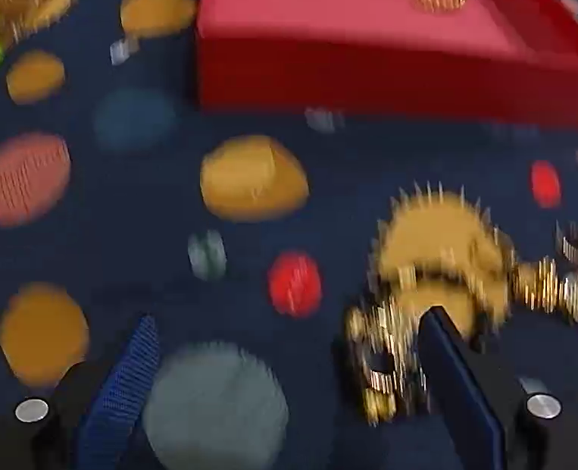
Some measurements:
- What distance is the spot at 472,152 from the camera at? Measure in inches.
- 8.8 inches
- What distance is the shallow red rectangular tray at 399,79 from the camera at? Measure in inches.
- 8.3 inches
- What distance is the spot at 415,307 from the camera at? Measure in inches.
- 7.0 inches
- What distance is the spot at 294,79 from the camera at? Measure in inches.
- 8.2 inches
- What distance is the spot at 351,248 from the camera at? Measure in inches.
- 7.3 inches
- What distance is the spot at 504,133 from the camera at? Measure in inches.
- 9.2 inches
